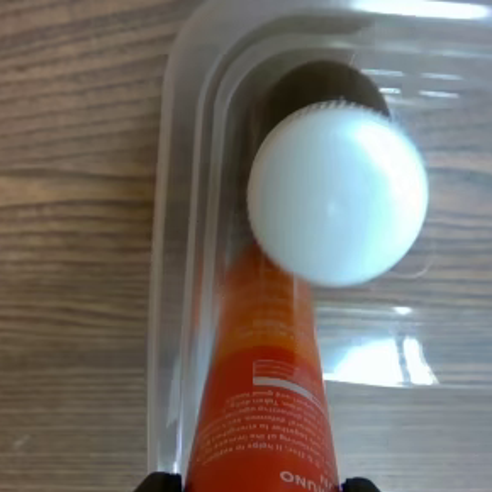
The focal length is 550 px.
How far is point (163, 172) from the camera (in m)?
0.20
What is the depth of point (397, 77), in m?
0.19
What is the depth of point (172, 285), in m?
0.21
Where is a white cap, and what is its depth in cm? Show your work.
Position in the image: (338, 177)
Edges: (257, 154), (418, 234)
Apparent size = sqrt((418 - 257)^2 + (234 - 154)^2) = 180 px
Physical size: about 2.9 cm
Depth = focal length * physical size / apparent size = 550 * 2.9 / 180 = 8.9 cm
